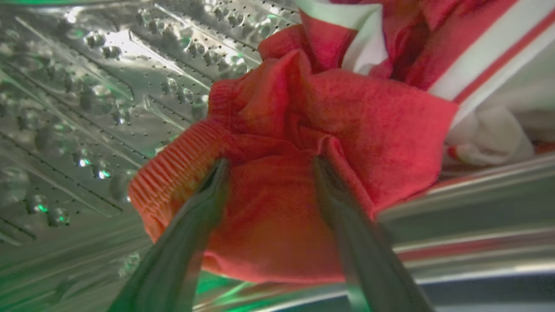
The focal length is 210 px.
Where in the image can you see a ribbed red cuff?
[174,169]

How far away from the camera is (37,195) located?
0.485 feet

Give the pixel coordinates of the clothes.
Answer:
(368, 117)

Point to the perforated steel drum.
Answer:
[86,86]

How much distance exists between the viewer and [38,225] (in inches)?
5.60
